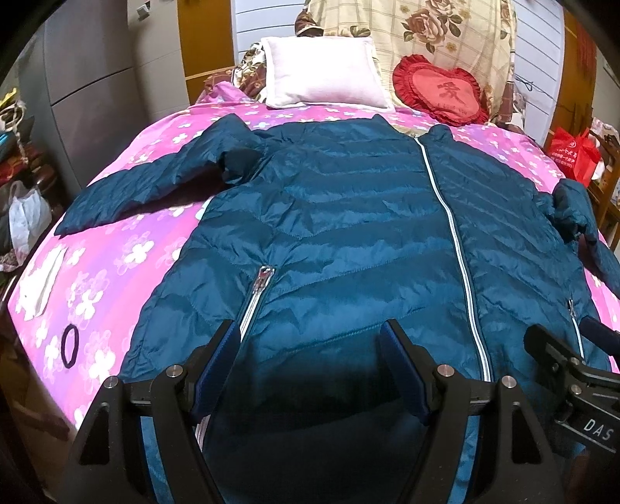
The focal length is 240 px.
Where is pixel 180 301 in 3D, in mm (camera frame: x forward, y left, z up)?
(160, 99, -31)

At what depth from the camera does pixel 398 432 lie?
100 millimetres

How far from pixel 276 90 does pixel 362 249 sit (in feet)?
2.203

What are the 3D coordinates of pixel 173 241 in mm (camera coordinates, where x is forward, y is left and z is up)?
(240, 157, 21)

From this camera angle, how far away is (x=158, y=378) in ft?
0.209

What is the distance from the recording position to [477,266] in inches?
7.47

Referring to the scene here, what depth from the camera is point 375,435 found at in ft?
0.328

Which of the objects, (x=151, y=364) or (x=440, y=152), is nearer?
(x=151, y=364)

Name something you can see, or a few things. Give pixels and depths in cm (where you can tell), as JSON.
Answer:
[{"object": "pink flowered bedcover", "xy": [128, 248], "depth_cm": 23.7}, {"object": "dark hair tie", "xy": [70, 346]}, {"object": "red heart-shaped cushion", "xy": [442, 92], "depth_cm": 67.9}, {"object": "slanted pocket zipper", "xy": [257, 294], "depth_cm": 17.5}, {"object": "pale pink pillow", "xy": [321, 73], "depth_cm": 58.2}]

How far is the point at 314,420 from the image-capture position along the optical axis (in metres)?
0.109

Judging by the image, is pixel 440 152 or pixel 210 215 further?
pixel 440 152

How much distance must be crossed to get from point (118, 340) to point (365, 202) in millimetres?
287

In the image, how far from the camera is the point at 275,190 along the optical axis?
0.830 ft

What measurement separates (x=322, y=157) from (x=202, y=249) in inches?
8.31

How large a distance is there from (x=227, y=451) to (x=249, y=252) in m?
0.154

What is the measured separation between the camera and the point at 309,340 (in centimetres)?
14.3

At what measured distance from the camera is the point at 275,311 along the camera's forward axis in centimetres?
16.0

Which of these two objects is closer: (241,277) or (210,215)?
(241,277)
